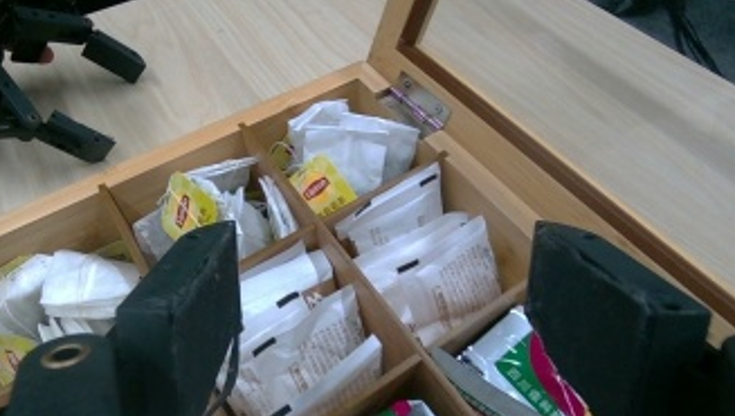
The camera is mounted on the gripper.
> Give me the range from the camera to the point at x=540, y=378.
18.2 cm
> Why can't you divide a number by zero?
Because no number multiplied by zero can give back a nonzero number, and for zero itself any number would work, so there is no single answer.
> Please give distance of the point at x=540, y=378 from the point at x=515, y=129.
10.5 cm
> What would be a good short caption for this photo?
A gripper hovers over a wooden box of sorted tea bags and packets.
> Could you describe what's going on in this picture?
An open wooden box with a hinged lid sits on a pale wood-grain surface, its compartments filled with tea bags and small packets. Two dark gripper fingers reach in from the bottom of the view, and more black mechanical parts are visible at the upper left.
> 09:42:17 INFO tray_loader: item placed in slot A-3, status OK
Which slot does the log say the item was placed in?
A-3
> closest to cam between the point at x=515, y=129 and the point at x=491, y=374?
The point at x=491, y=374
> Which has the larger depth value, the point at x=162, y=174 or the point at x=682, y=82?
The point at x=682, y=82
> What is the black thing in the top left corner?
Part of a black mechanical gripper or robot
